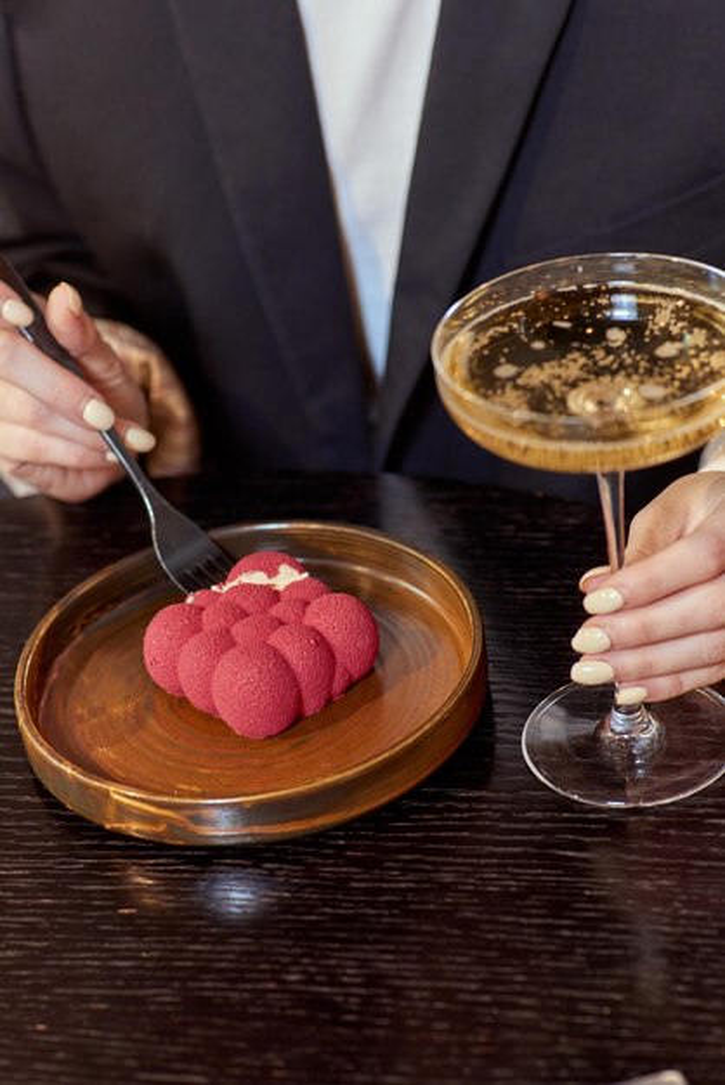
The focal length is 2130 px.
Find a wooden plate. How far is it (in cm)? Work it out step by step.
Location: (207, 758)
Edge pixels: (23, 740), (484, 661)
Apparent size = √((484 - 23)² + (740 - 661)²) = 468 px
Physical size ≈ 16.5 cm
Depth = focal length × physical size / apparent size = 2130 × 16.5 / 468 = 75.1 cm
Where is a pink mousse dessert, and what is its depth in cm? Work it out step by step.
Location: (262, 645)
Edge pixels: (144, 659), (377, 631)
Apparent size = √((377 - 144)² + (659 - 631)²) = 235 px
Physical size ≈ 8.3 cm
Depth = focal length × physical size / apparent size = 2130 × 8.3 / 235 = 75.2 cm
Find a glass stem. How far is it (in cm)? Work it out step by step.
Location: (614, 558)
Edge pixels: (611, 472), (632, 735)
Apparent size = √((632 - 611)² + (735 - 472)²) = 264 px
Physical size ≈ 9.0 cm
Depth = focal length × physical size / apparent size = 2130 × 9.0 / 264 = 72.6 cm
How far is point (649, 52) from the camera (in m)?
0.906
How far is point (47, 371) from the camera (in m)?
0.896
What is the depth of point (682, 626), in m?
0.709
